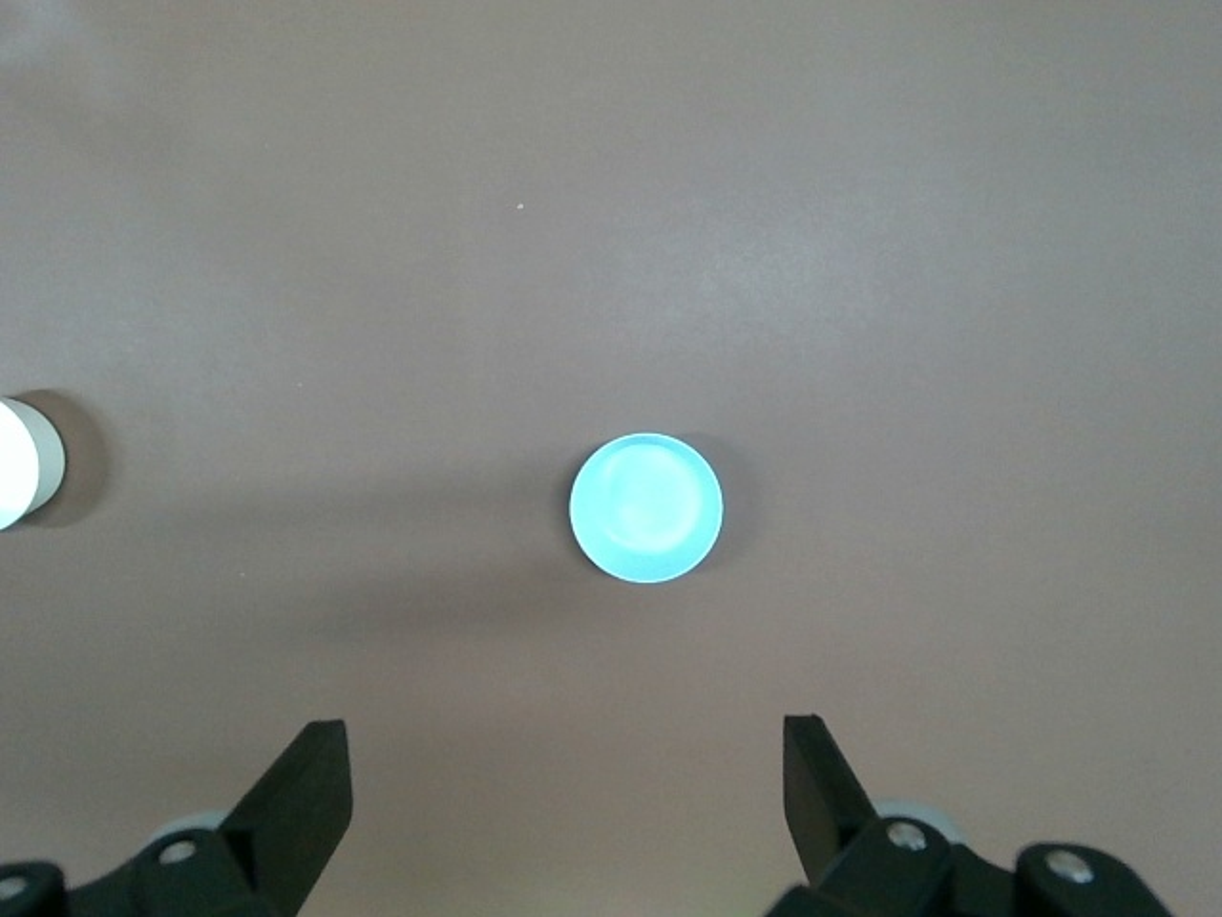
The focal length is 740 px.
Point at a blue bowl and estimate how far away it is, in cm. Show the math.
Pixel: (646, 491)
Edges: (569, 508), (722, 508)
Size in pixels = 722 − 569 = 153 px
Actual size ≈ 12.4 cm
Distance = focal length × actual size ÷ size in pixels = 740 × 12.4 ÷ 153 = 60.0 cm
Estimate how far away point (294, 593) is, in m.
0.650
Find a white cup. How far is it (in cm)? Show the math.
Pixel: (31, 447)
Edges: (32, 407), (32, 511)
Size in pixels = 511 − 407 = 104 px
Actual size ≈ 8.5 cm
Distance = focal length × actual size ÷ size in pixels = 740 × 8.5 ÷ 104 = 60.5 cm
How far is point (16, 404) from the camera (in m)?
0.603
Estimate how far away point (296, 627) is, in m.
0.654
